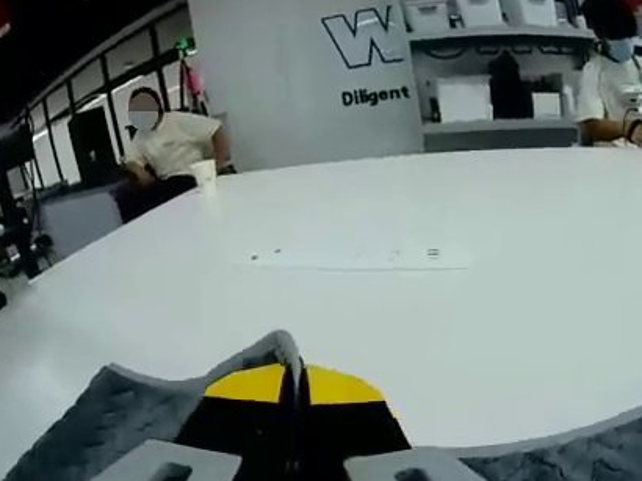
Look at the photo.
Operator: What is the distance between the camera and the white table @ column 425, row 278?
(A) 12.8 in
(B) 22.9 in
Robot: A
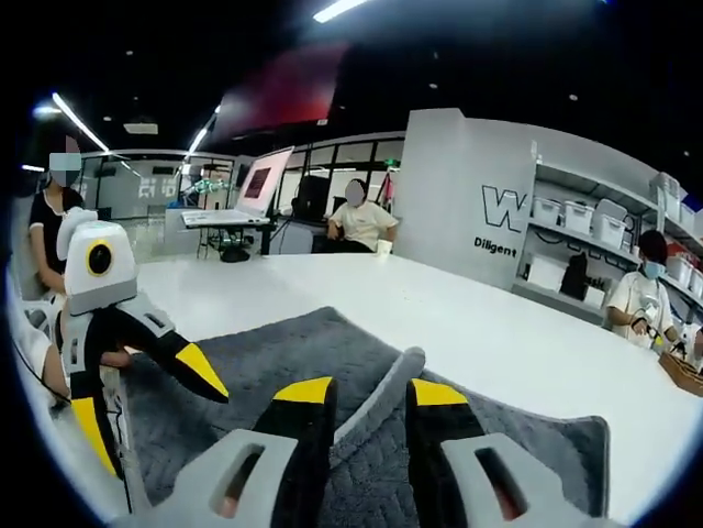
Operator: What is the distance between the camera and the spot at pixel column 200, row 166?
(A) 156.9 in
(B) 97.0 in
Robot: A
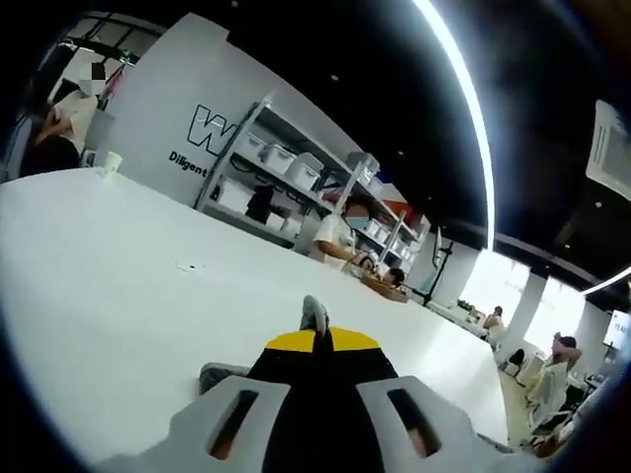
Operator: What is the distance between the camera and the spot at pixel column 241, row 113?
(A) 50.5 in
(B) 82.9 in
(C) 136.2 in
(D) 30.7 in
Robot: B
